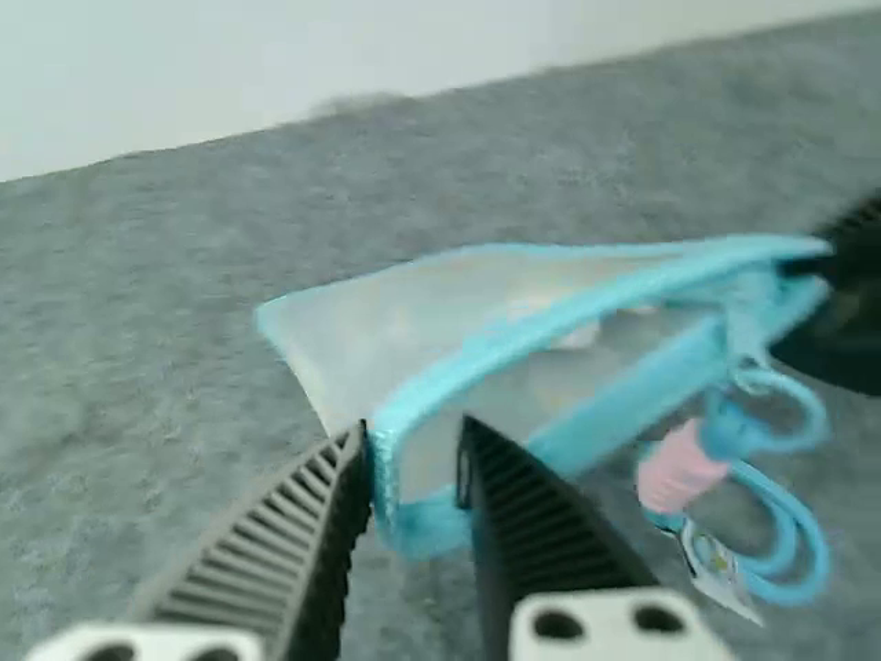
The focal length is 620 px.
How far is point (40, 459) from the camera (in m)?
0.260
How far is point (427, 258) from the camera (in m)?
0.298
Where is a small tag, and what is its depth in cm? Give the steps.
Pixel: (710, 561)
Opposite edges: (695, 586), (736, 567)
Span in the image = √((736 - 695)² + (586 - 567)²) = 45 px
Physical span ≈ 1.5 cm
Depth = focal length · physical span / span in the image = 620 · 1.5 / 45 = 20.7 cm
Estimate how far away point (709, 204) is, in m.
0.302
